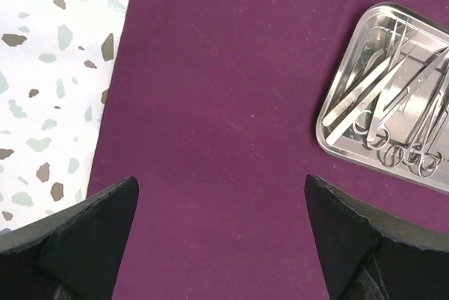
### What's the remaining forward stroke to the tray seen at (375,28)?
Roughly 19.6 cm

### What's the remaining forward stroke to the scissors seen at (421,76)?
Roughly 17.5 cm

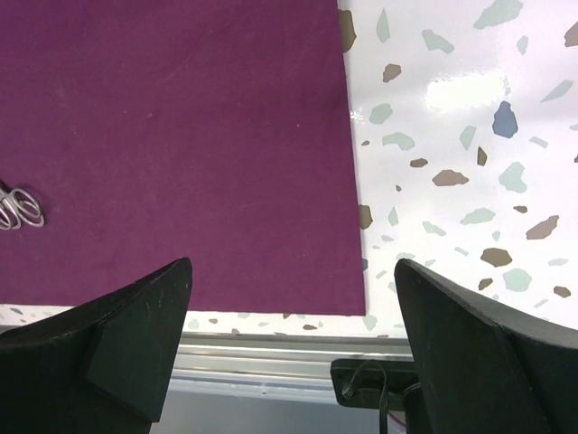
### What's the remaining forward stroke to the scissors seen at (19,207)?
Roughly 12.4 cm

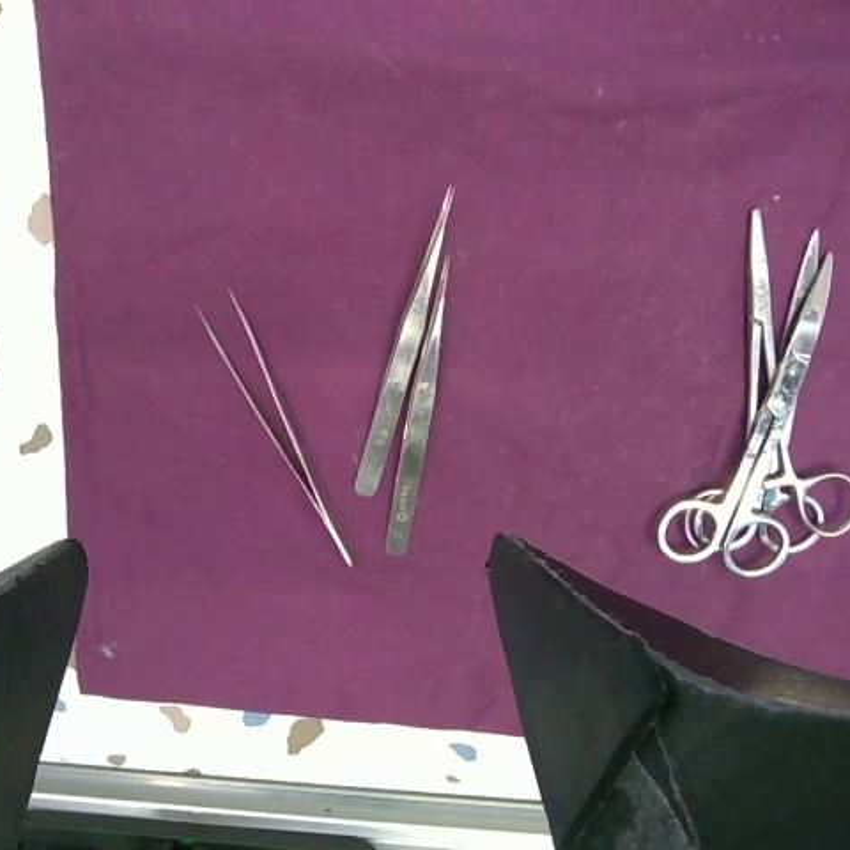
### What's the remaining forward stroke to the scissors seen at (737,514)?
Roughly 8.7 cm

